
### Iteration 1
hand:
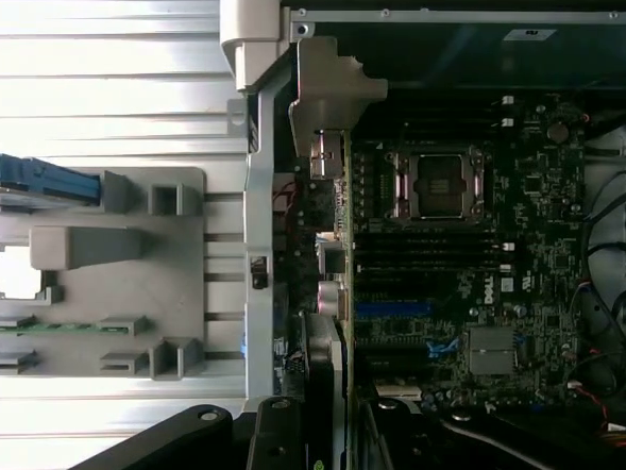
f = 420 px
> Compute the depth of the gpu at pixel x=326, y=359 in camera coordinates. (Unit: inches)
5.2 in
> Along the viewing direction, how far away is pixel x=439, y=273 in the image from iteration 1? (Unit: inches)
15.9 in

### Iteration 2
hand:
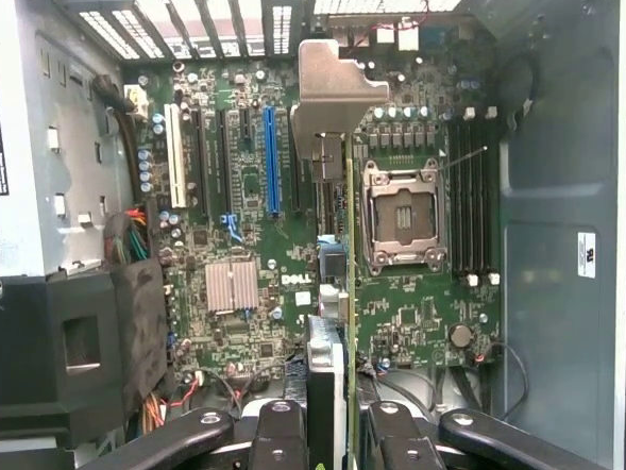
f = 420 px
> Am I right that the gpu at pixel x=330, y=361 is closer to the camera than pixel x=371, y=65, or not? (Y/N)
Y

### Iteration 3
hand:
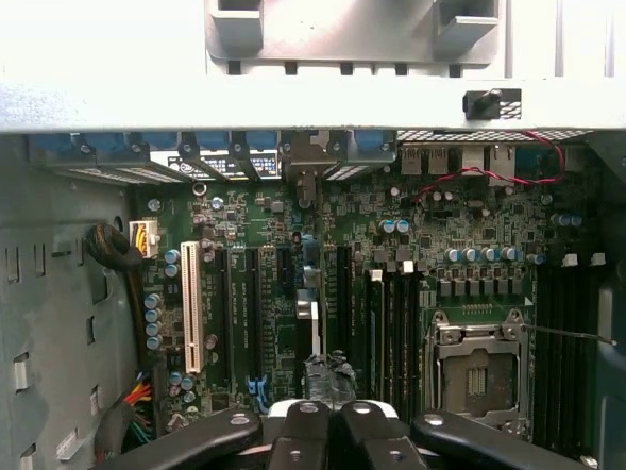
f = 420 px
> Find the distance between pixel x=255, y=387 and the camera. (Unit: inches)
11.0 in
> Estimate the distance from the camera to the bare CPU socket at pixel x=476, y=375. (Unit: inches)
11.6 in
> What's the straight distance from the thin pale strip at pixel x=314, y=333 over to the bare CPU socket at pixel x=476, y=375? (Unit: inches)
6.0 in
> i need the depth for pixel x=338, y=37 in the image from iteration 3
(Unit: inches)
11.7 in
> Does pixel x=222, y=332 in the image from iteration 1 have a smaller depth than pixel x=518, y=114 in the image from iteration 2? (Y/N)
N
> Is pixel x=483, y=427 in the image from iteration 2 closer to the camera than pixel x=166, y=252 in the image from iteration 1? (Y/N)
Y
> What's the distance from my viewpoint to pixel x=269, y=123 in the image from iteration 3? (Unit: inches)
5.2 in
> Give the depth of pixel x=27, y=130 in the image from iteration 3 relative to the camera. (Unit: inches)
5.0 in
